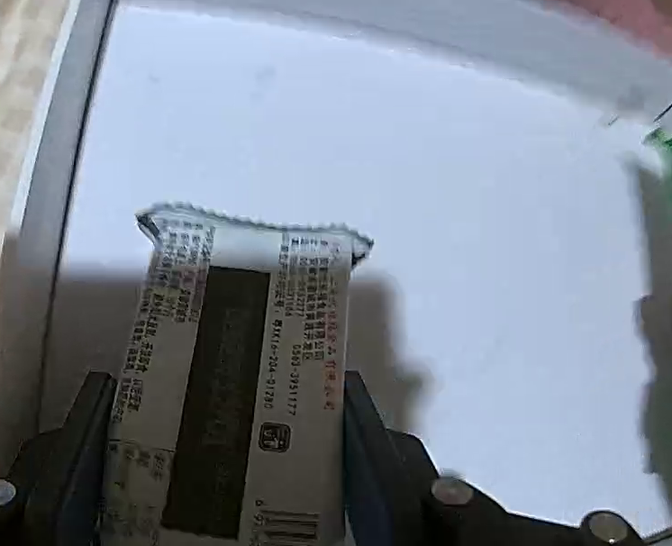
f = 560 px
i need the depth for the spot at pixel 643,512 6.2 in
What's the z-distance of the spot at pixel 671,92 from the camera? 8.7 in
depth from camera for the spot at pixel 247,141 6.2 in
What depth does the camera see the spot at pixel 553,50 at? 7.8 in
